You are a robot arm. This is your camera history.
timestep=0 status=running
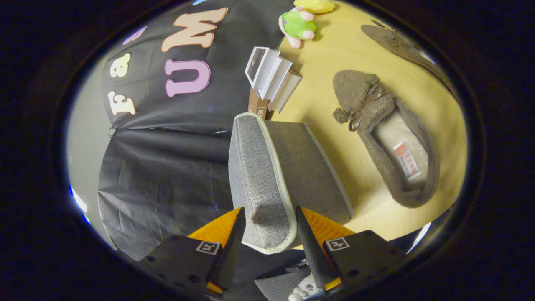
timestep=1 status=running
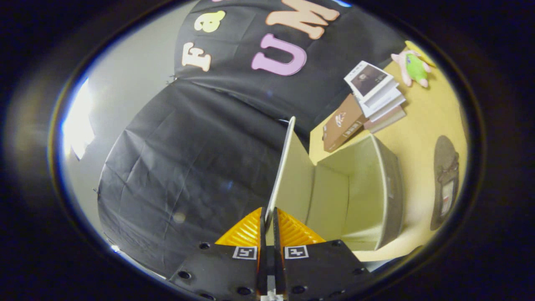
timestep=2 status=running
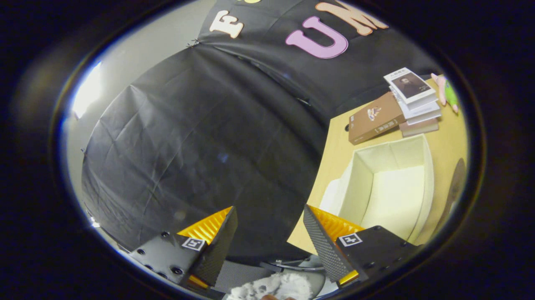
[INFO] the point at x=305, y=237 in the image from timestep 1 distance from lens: 0.083 m
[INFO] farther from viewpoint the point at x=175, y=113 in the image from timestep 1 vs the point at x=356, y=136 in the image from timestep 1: The point at x=175, y=113 in the image from timestep 1
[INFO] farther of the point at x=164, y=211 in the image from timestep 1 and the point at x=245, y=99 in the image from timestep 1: The point at x=245, y=99 in the image from timestep 1
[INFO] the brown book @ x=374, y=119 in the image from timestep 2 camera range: 0.421 m
